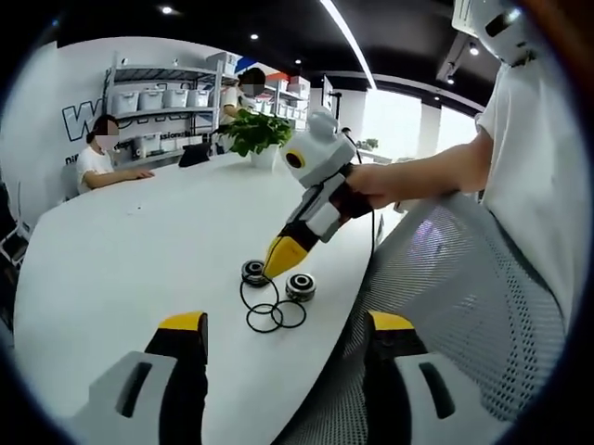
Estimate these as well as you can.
Q: Give the range difference of the plant at pixel <251, 134> relative to the spot at <205, 213>. Give it in centimeters.
A: The difference in camera distance, the plant at pixel <251, 134> minus the spot at <205, 213>, is 39.2 centimetres.
Q: Camera distance of the spot at <234, 178>, in centimeters?
A: From where the picture was taken, the spot at <234, 178> is about 75.2 centimetres away.
